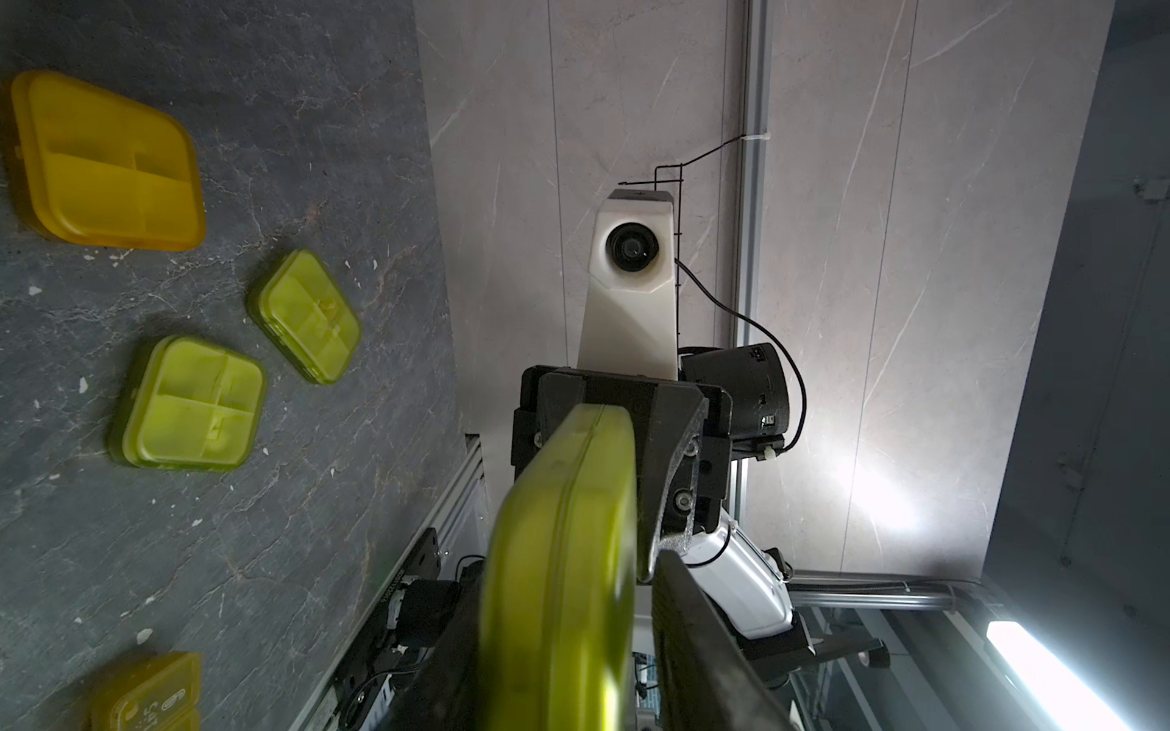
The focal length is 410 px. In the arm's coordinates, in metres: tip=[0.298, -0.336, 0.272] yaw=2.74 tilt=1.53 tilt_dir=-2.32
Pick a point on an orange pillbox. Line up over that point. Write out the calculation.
Orange pillbox: at (106, 165)
Spot straight below the gripper: left of the image
Error right in the image ≈ -0.041 m, after correcting for the viewing angle (in raw pixels, the point is right of the landing spot)
Error up in the image ≈ 0.169 m
Image right, in the arm's axes = (cos(yaw), sin(yaw)) = (cos(2.74), sin(2.74)) = (-0.920, 0.391)
Image up, in the arm's axes = (-sin(yaw), cos(yaw)) = (-0.391, -0.920)
Move = error right * image right + error up * image up = -0.041 * (-0.920, 0.391) + 0.169 * (-0.391, -0.920) = (-0.028, -0.172) m
Target = tip + move = (0.298, -0.336) + (-0.028, -0.172) = (0.270, -0.508) m
Distance to move = sqrt((-0.028)^2 + (-0.172)^2) = 0.174 m
Lined up already (within 0.02 m)? 0.174 >= 0.02, so no
